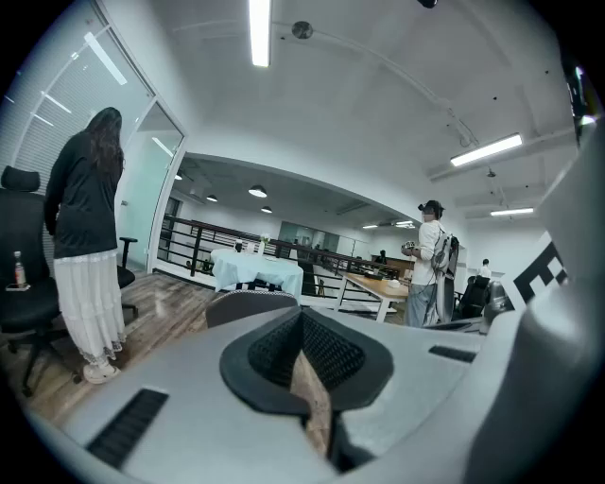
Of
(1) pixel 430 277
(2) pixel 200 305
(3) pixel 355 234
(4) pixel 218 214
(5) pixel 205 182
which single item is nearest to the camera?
(1) pixel 430 277

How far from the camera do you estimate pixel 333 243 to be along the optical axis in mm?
6618

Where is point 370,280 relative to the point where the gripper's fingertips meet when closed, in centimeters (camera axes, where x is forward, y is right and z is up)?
(169.6, 92.9, -49.5)

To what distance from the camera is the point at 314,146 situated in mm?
2300

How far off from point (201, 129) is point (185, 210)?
188.07 inches

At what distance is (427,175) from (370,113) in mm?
2313

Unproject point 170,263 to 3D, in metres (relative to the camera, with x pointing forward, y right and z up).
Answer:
(2.084, -2.427, -0.427)

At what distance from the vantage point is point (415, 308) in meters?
1.06

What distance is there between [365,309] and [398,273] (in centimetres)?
116.0

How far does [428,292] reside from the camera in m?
1.03

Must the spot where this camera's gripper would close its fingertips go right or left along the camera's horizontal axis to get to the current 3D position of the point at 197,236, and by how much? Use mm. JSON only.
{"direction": "left", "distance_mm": 1697}

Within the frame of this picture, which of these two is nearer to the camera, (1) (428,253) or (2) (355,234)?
(1) (428,253)

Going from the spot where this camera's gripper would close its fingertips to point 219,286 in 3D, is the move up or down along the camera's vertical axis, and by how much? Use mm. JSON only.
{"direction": "down", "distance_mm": 336}

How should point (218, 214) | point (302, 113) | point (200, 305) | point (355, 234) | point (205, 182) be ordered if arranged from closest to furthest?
point (200, 305)
point (302, 113)
point (205, 182)
point (218, 214)
point (355, 234)

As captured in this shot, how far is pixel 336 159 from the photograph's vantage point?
93.92 inches

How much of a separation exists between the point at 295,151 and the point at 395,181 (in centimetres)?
224.1

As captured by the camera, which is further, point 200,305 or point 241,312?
point 200,305

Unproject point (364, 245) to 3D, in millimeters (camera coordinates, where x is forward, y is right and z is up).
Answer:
(6640, 3073, -245)

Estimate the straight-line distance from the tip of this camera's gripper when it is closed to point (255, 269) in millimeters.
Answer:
1068

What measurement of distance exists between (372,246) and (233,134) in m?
7.10

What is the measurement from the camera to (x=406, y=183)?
2772 millimetres

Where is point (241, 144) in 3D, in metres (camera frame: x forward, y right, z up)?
(2.044, -1.014, 1.630)

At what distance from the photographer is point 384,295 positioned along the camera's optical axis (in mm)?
1228

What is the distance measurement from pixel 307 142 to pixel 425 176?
10.798 ft

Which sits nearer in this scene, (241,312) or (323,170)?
(241,312)

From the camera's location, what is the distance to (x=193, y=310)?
1.32 metres

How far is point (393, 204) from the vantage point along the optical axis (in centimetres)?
267.3
